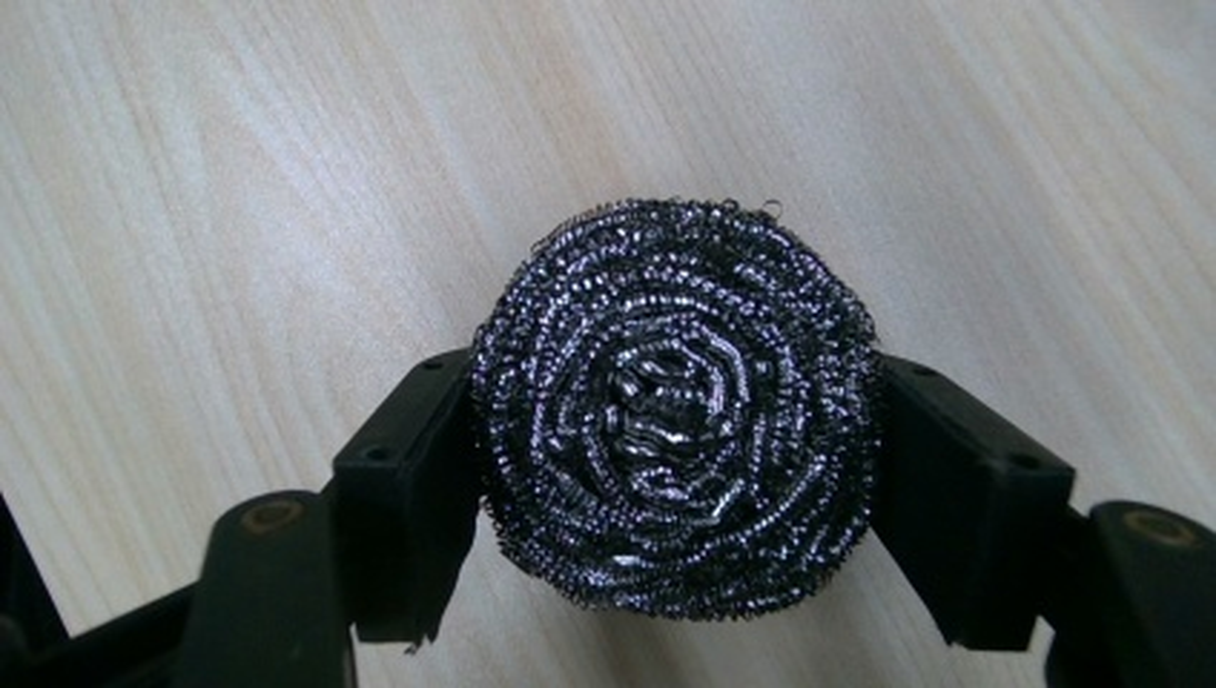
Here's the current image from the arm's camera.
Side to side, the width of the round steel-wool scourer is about 0.048 metres.
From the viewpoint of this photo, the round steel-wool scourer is 0.069 metres away.
